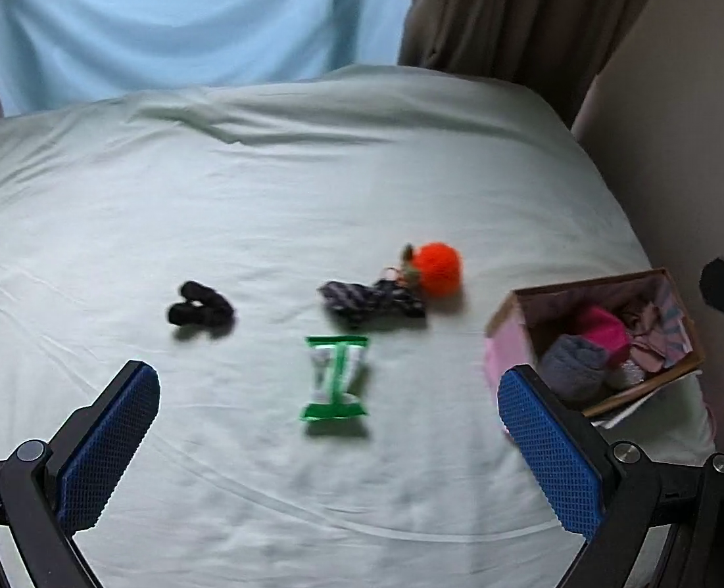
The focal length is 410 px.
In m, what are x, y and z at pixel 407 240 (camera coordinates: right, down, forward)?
(0.069, -0.081, 0.606)

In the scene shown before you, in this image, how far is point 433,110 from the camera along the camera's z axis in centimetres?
73.4

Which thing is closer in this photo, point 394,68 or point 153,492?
point 153,492

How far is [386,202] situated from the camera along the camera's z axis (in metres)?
0.64

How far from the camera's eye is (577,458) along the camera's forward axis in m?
0.07

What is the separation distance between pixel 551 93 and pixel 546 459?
1121mm

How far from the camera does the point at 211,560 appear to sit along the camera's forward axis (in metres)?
0.35

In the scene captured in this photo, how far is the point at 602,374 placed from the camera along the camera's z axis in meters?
0.45

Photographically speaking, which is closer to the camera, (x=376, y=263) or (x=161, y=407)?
(x=161, y=407)

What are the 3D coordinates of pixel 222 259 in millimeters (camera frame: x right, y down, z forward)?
(-195, -48, 543)

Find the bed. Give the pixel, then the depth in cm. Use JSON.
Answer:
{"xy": [68, 257], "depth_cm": 49.9}

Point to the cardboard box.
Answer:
[679,309]

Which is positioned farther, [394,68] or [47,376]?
[394,68]

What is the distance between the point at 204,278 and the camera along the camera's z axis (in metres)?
0.52

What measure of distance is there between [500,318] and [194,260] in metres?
0.42

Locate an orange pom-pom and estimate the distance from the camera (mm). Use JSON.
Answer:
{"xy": [436, 268], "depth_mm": 524}

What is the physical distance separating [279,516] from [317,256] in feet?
1.15

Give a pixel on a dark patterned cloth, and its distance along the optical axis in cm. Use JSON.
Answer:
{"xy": [371, 303], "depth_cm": 51.2}

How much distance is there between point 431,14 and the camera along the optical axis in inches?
26.73

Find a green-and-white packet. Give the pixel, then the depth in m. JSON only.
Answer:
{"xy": [335, 385], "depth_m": 0.444}

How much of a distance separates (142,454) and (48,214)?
446mm

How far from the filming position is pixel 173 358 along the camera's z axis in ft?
1.51
